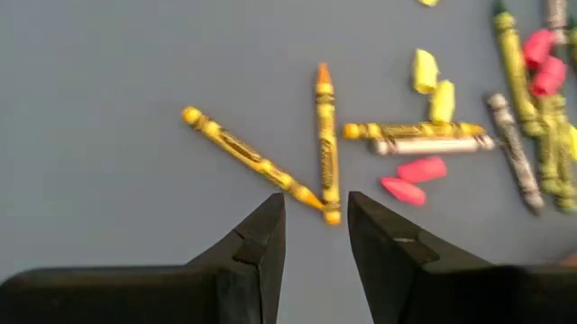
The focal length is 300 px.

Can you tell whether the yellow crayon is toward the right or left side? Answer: Left.
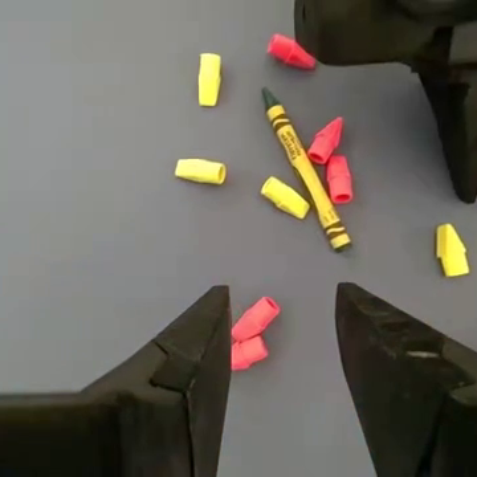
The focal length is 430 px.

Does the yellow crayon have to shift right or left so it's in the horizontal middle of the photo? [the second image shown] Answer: Left.
